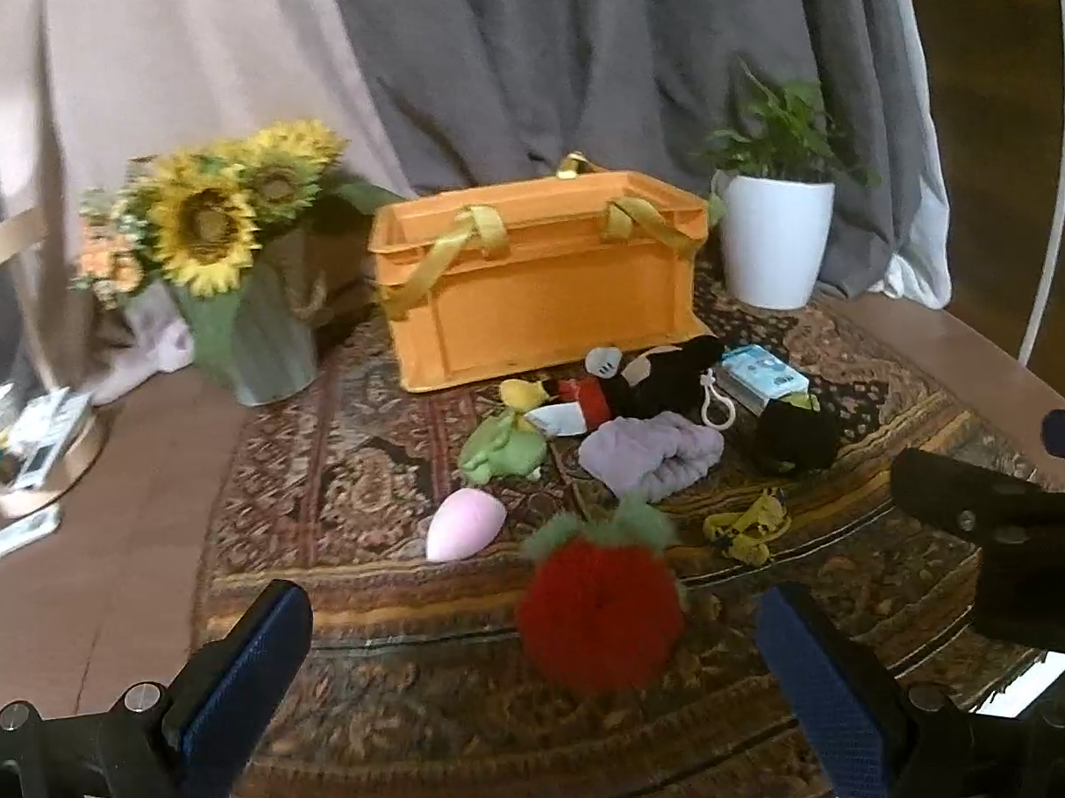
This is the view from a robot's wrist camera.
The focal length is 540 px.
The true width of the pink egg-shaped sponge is 3.7 cm.
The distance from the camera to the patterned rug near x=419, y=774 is 21.5 cm.
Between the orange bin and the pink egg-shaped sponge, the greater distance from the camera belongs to the orange bin.
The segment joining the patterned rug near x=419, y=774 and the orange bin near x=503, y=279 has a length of 36.4 cm.
